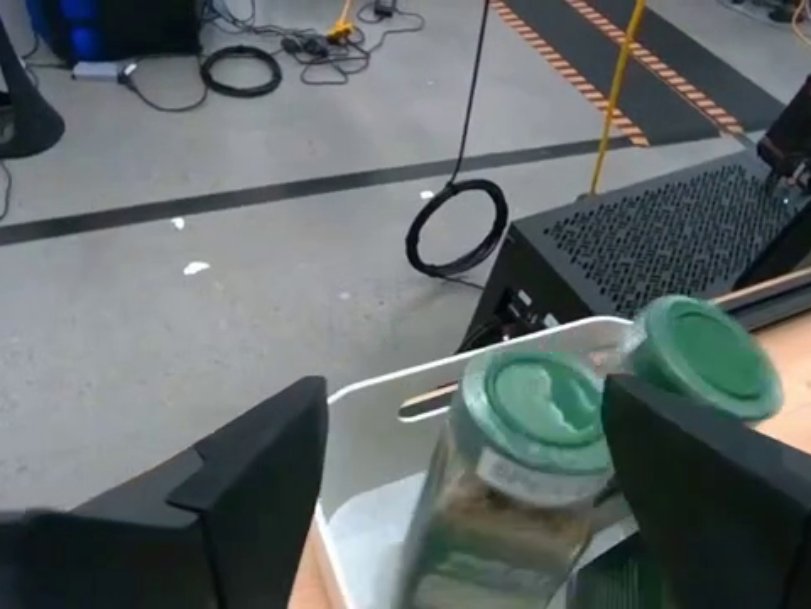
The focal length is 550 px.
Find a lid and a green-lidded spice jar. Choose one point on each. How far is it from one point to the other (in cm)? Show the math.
Lid: at (710, 357), depth ≈ 15.2 cm
Green-lidded spice jar: at (499, 533), depth ≈ 14.6 cm
Difference across the image ≈ 7.6 cm
Depth difference = 15.2 - 14.6 = 0.6 cm
Total distance = √(difference across the image² + depth difference²) = √(7.6² + 0.6²) = 7.6 cm
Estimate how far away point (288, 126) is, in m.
1.785
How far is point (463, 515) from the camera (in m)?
0.146
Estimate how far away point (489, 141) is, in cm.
193.8
